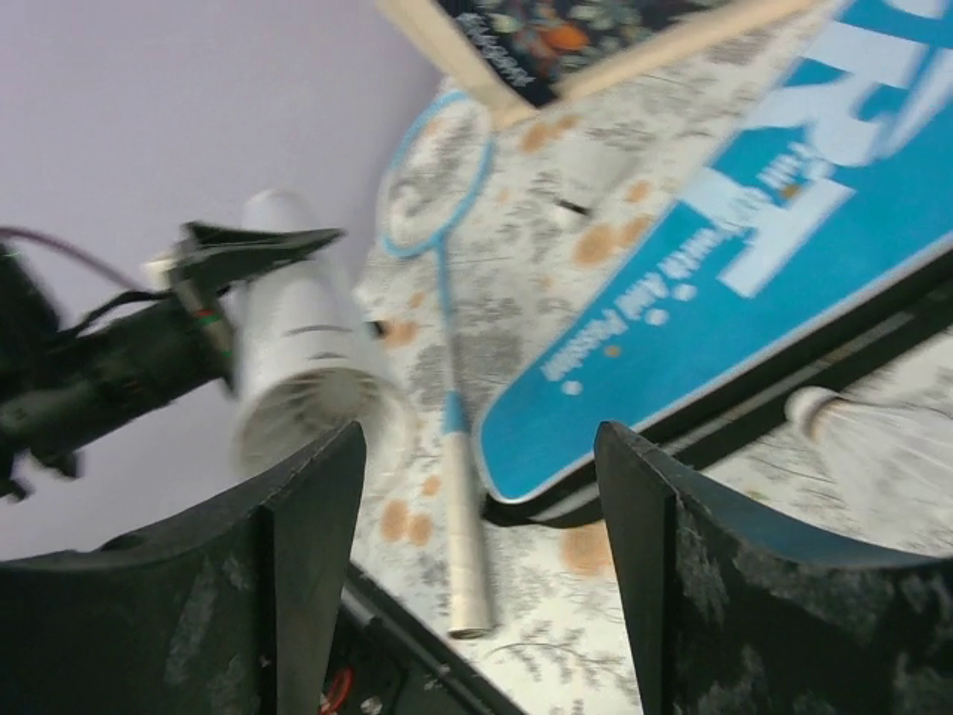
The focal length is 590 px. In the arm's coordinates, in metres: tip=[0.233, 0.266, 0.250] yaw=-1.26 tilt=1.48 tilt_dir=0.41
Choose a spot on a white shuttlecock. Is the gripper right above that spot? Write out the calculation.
White shuttlecock: at (888, 453)
Spot straight below the gripper: (817, 577)
Gap right in the image ≈ 0.049 m
Gap up in the image ≈ 0.051 m
Image right, in the arm's axes = (cos(yaw), sin(yaw)) = (cos(-1.26), sin(-1.26)) = (0.306, -0.952)
Image up, in the arm's axes = (-sin(yaw), cos(yaw)) = (0.952, 0.306)
Move = gap right * image right + gap up * image up = 0.049 * (0.306, -0.952) + 0.051 * (0.952, 0.306) = (0.064, -0.031) m
New position = tip + move = (0.233, 0.266) + (0.064, -0.031) = (0.297, 0.235) m
Length of the move = sqrt(0.064^2 + (-0.031)^2) = 0.071 m
Lined up (within 0.02 m)? 0.071 >= 0.02, so no
